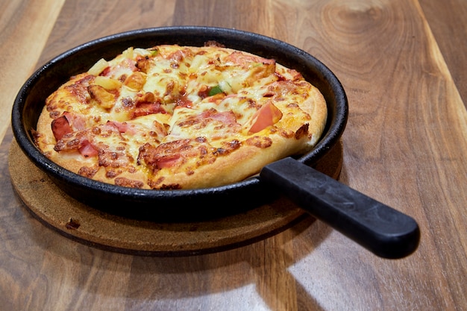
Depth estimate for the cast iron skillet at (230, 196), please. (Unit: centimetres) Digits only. 43.5
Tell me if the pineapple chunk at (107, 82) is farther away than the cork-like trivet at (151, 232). yes
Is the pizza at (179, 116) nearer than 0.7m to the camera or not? yes
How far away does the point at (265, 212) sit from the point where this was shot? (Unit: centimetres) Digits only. 47.8
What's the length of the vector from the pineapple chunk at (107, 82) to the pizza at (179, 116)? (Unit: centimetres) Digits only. 7.7
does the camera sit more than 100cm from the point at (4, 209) no
